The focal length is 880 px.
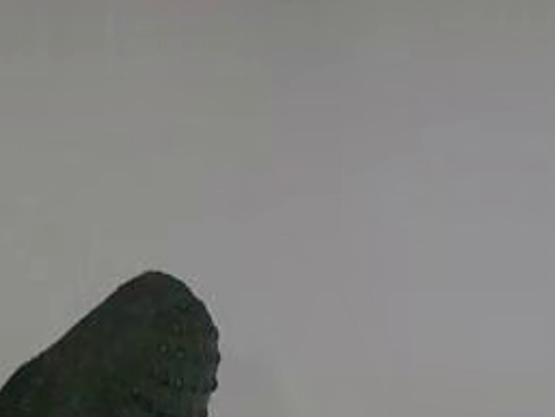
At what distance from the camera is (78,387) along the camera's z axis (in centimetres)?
7.8

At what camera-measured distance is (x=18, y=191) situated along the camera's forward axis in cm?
29.0

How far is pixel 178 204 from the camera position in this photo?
11.11 inches

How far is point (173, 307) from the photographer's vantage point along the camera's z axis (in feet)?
0.31

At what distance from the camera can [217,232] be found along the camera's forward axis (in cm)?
26.8

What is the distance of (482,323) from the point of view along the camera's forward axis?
0.23 meters

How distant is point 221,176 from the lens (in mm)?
297
